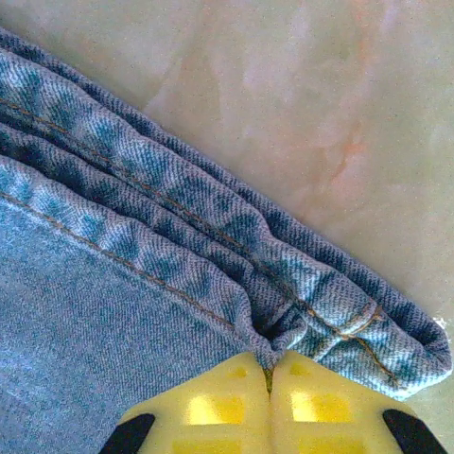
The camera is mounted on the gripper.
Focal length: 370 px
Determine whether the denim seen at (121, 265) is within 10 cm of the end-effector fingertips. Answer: Yep
